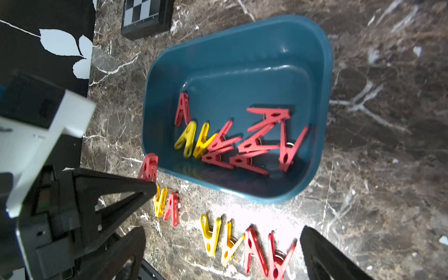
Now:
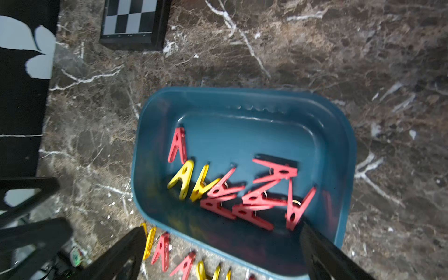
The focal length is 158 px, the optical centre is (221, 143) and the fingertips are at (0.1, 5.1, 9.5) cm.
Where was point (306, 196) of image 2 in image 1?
[299, 137]
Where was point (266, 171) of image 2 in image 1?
[260, 119]
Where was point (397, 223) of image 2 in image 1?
[403, 153]
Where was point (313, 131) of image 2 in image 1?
[305, 69]
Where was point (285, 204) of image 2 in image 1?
[278, 146]
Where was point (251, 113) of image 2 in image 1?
[245, 64]
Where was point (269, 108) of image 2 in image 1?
[257, 52]
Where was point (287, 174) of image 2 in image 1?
[278, 116]
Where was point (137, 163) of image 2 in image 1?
[145, 128]
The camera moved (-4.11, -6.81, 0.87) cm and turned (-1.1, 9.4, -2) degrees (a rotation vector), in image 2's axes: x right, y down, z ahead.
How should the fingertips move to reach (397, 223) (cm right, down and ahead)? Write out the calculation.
Match in image 1: (403, 153)
Lens distortion: small
With the camera's turn undone = (403, 153) rotated by (1.1, -9.4, 2) degrees = (351, 154)
Disparity in y = 154 − 223 = -69 px
Pixels from centre = 154 − 143 = 11 px
Depth = (focal length × move down − pixels from centre × move ahead) / disparity = (158 × (-6.81) − 11 × 0.87) / (-69) = (-1075.98 − 9.57) / (-69) = -1085.55 / (-69) = 15.7 cm
Right of the camera ≈ 17.6 cm
Down from the camera ≈ 7.5 cm
From the fingertips = (right, down, depth) − fingertips = (17.6, 7.5, 15.7) − (0.1, 5.1, 9.5) = (17.5, 2.4, 6.2) cm
Between the fingers? no
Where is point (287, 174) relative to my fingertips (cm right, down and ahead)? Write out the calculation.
Match in image 1: (278, 116)
Lens distortion: small
With the camera's turn undone = (278, 116) rotated by (1.1, -9.4, 2) degrees = (251, 116)
Disparity in y = 116 − 174 = -58 px
Pixels from centre = 116 − 143 = -27 px
Depth = (focal length × move down − pixels from centre × move ahead) / disparity = (158 × (-6.81) − (-27) × 0.87) / (-58) = (-1075.98 − (-23.49)) / (-58) = -1052.49 / (-58) = 18.1 cm
Right of the camera ≈ 7.5 cm
Down from the camera ≈ 3.3 cm
From the fingertips = (right, down, depth) − fingertips = (7.5, 3.3, 18.1) − (0.1, 5.1, 9.5) = (7.4, -1.8, 8.6) cm
Between the fingers? no
